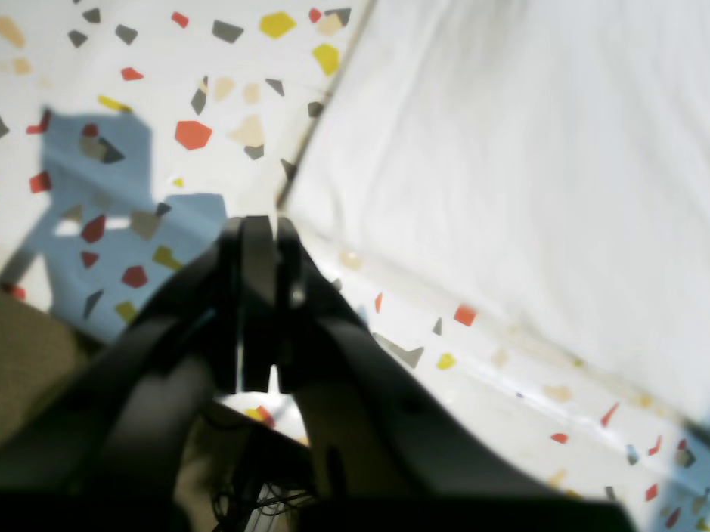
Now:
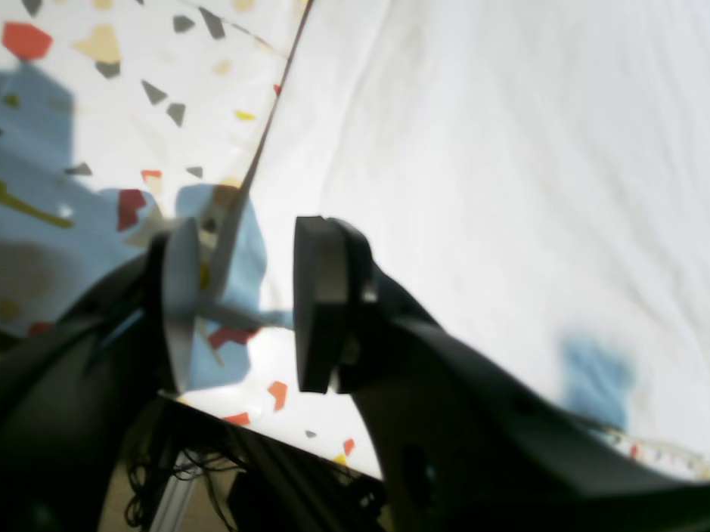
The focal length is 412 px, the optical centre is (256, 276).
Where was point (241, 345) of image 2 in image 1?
hidden
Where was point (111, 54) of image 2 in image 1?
[257, 139]
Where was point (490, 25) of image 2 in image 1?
[612, 80]
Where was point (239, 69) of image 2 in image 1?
[364, 144]
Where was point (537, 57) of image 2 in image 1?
[667, 106]
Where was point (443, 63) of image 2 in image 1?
[563, 121]
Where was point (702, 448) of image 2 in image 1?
out of view
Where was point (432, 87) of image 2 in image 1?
[552, 145]
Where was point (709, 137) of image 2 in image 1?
out of view
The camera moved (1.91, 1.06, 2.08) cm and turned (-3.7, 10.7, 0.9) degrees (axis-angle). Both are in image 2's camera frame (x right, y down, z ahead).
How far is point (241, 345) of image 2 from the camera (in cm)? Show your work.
Match in image 1: hidden, so can't triangulate
Estimated depth ≈ 16.6 cm
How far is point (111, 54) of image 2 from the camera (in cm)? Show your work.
Match in image 1: (257, 139)
Lens distortion: small
With the camera's turn undone = (257, 139) rotated by (3.7, -10.7, -0.9) degrees = (176, 107)
Parallax in x = 176 - 111 = 65 px
Pixels from centre = 176 - 256 = -80 px
Depth = (focal length × move right - pixels from centre × move ahead) / parallax = (412 × 1.91 - (-80) × 2.08) / 65 = (786.92 - (-166.4)) / 65 = 953.32 / 65 = 14.7 cm
